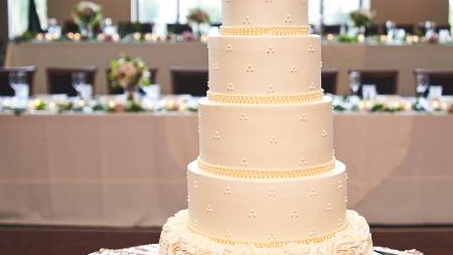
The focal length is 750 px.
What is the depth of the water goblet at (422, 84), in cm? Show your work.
Endpoints: (422, 71), (422, 97)
True size ≈ 19.3 cm
Apparent size = 97 − 71 = 26 px
Distance from the camera = focal length × true size / apparent size = 750 × 19.3 / 26 = 556.7 cm
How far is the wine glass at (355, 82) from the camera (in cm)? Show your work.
Endpoints: (354, 70), (355, 95)
True size ≈ 18.8 cm
Apparent size = √((355 − 354)² + (95 − 70)²) = 25 px
Distance from the camera = focal length × true size / apparent size = 750 × 18.8 / 25 = 564.0 cm
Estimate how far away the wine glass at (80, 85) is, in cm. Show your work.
Endpoints: (74, 71), (89, 98)
True size ≈ 22.2 cm
Apparent size = √((89 − 74)² + (98 − 71)²) = 31 px
Distance from the camera = focal length × true size / apparent size = 750 × 22.2 / 31 = 537.1 cm
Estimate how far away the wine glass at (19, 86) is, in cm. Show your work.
Endpoints: (16, 69), (22, 99)
True size ≈ 21.7 cm
Apparent size = √((22 − 16)² + (99 − 69)²) = 31 px
Distance from the camera = focal length × true size / apparent size = 750 × 21.7 / 31 = 525.0 cm
